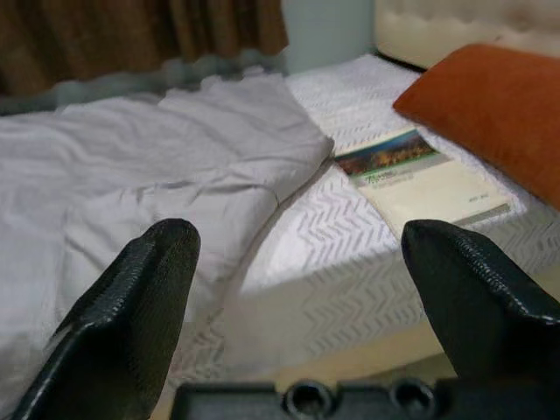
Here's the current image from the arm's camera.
How far away does the surface at x=324, y=123 sit from the point where this was shot? Give it in centimetres. Answer in JSON.
=> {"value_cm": 88.2}
distance from camera to the surface at x=36, y=179? Give it in centimetres. Answer in JSON.
=> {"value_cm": 78.5}
How far does the camera sit from the surface at x=430, y=242? Give it in centimetres. Answer in JSON.
=> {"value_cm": 8.8}
Quick one: depth of the surface at x=241, y=86? Give it in centimetres. Answer in JSON.
=> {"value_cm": 112.6}
Judge whether the surface at x=217, y=30 lies more than 200 centimetres away from the camera. Answer in JSON.
=> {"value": false}
